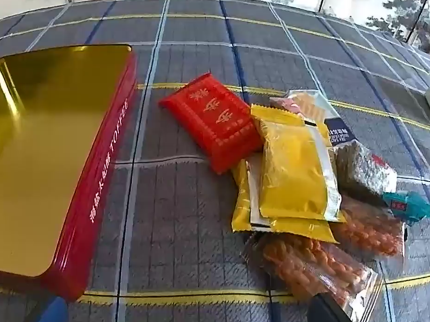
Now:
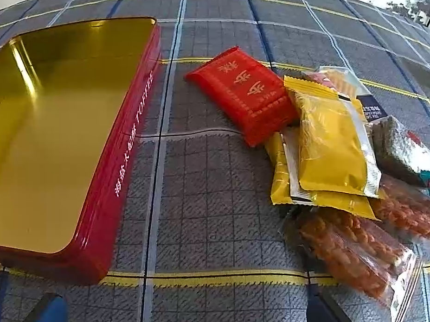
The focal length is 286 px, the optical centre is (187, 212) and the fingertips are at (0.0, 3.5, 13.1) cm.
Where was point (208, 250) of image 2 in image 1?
[175, 272]
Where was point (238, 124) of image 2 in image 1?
[206, 151]
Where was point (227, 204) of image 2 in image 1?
[194, 228]
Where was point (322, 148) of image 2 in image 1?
[282, 176]
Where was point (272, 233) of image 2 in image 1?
[235, 255]
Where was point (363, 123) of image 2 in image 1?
[327, 148]
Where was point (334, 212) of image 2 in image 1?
[293, 236]
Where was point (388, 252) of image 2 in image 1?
[348, 271]
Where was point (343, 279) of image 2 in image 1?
[303, 297]
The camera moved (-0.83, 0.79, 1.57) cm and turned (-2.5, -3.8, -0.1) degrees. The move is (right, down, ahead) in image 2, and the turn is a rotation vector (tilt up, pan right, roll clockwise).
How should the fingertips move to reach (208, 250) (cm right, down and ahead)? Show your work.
Match in image 1: (175, 272)
Lens distortion: small
Without the rotation = (175, 272) rotated by (2.5, 3.8, 0.1) degrees = (194, 259)
Shift in x = 194 - 208 = -14 px
Pixels from centre = 194 - 187 = 7 px
Depth = (focal length × move right - pixels from centre × move ahead) / shift = (286 × (-0.83) - 7 × 1.57) / (-14) = (-237.38 - 10.99) / (-14) = -248.37 / (-14) = 17.7 cm
Right of the camera = (x - centre x) × depth / focal length = (208 - 187) × 17.7 / 286 = 1.3 cm
Down from the camera = (y - centre y) × depth / focal length = (250 - 212) × 17.7 / 286 = 2.4 cm
From the fingertips = (right, down, depth) - fingertips = (1.3, 2.4, 17.7) - (0.0, 3.5, 13.1) = (1.3, -1.1, 4.6) cm
Would the fingertips close on that exact spot? no
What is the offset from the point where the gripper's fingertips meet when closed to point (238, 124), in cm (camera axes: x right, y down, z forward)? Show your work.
Match in image 1: (206, 151)
Lens distortion: too large to triangulate
Depth by eye ≈ 20.5 cm
Right of the camera ≈ 3.8 cm
Down from the camera ≈ -6.6 cm
From the fingertips = (right, down, depth) - fingertips = (3.8, -6.6, 20.5) - (0.0, 3.5, 13.1) = (3.8, -10.1, 7.4) cm
Would the fingertips close on that exact spot? no
